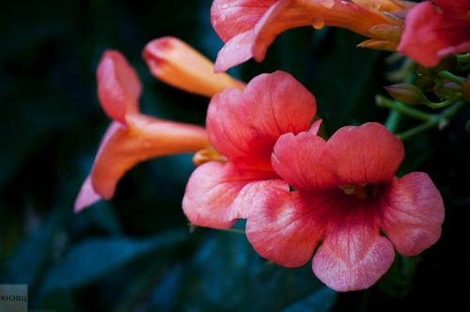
Camera-to-green leaf seen at 104,257 range? -> 285 millimetres
width of the unopened bud seen at 185,68? -> 13 millimetres
How far apart, point to point, are the flower center seen at 360,190 and the green leaf seen at 104,257? -> 134 millimetres
